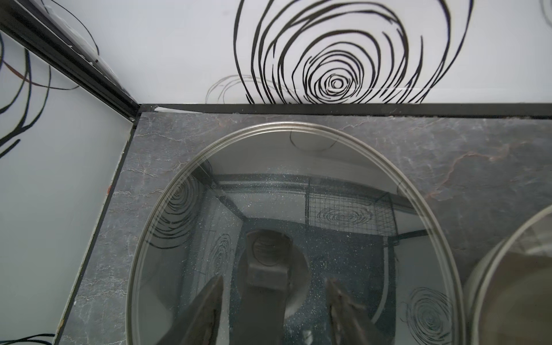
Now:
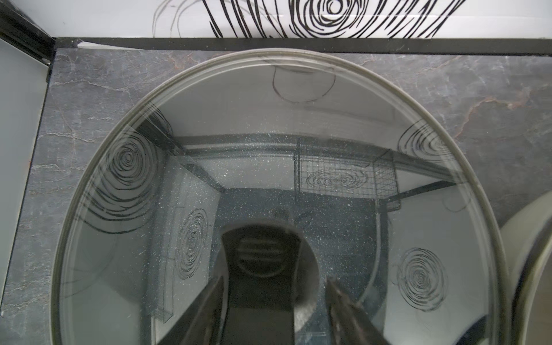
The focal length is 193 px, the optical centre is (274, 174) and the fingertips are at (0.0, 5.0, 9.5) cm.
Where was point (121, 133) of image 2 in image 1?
[182, 175]
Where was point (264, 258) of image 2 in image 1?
[270, 252]
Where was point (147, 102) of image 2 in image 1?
[201, 155]
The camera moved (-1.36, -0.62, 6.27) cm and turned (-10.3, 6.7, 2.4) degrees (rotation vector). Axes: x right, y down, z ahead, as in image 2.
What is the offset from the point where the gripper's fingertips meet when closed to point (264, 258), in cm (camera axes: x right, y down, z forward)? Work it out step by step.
Match in image 1: (270, 252)
Lens distortion: small
Without the rotation = (270, 252) rotated by (10.3, -6.7, -2.4) degrees = (250, 215)
Shift in y = 215 - 258 = -43 px
Pixels from centre = 215 - 174 = 41 px
Depth = (focal length * move down - pixels from centre * move ahead) / shift = (193 * (-0.62) - 41 * 6.27) / (-43) = (-119.66 - 257.07) / (-43) = -376.73 / (-43) = 8.8 cm
Right of the camera: about -0.4 cm
Down from the camera: about 3.6 cm
From the fingertips = (right, down, depth) - fingertips = (-0.4, 3.6, 8.8) - (0.0, 5.0, 9.5) = (-0.4, -1.4, -0.7) cm
Between the fingers? maybe
